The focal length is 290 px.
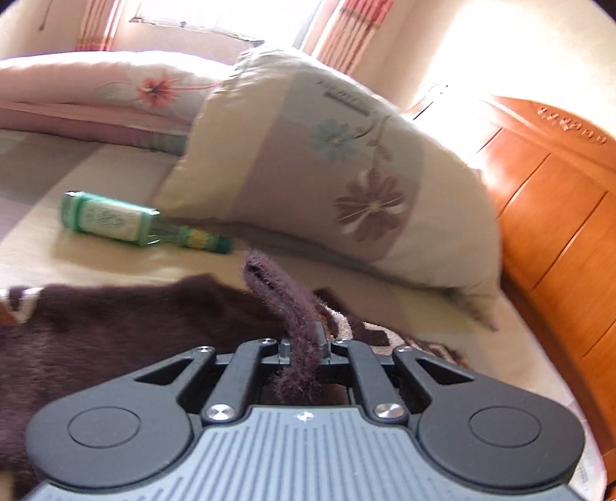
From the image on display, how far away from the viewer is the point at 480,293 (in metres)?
0.494

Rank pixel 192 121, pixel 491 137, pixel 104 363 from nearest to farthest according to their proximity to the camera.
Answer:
1. pixel 104 363
2. pixel 192 121
3. pixel 491 137

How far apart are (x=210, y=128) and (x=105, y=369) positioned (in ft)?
1.089

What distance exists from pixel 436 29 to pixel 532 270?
192.2cm

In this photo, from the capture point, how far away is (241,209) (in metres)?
0.378

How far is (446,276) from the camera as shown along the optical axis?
0.470m

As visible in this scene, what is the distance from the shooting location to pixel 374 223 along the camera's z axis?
0.408 meters

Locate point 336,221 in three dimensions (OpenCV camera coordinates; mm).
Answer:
(45, -53, 400)

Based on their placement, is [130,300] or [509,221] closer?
[130,300]

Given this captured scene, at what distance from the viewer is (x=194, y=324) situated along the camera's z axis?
258 millimetres

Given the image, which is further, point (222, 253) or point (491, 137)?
point (491, 137)

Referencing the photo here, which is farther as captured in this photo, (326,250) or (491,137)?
(491,137)

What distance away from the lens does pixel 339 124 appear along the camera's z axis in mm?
381

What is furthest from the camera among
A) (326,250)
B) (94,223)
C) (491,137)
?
(491,137)

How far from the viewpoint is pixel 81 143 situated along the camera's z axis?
457 millimetres

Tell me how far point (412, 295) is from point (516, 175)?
71.7cm

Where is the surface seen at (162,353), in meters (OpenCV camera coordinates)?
(-0.126, 0.083, 0.221)

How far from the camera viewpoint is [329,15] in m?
1.641

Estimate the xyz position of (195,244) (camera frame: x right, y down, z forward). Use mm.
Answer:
(-142, -20, 354)

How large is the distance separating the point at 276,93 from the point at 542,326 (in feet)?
2.770

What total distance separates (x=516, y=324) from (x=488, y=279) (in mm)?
256

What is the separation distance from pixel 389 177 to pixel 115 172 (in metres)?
0.476

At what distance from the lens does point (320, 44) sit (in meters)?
1.751
